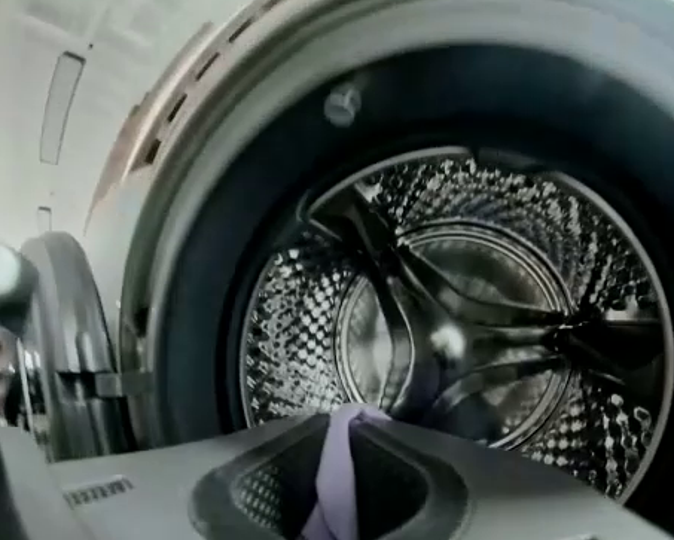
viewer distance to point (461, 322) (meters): 0.440
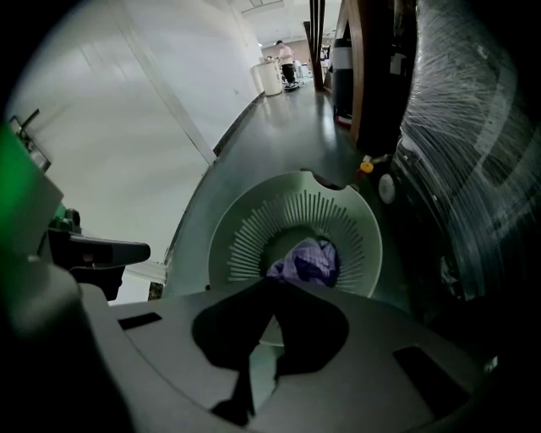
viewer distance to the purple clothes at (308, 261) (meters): 0.375
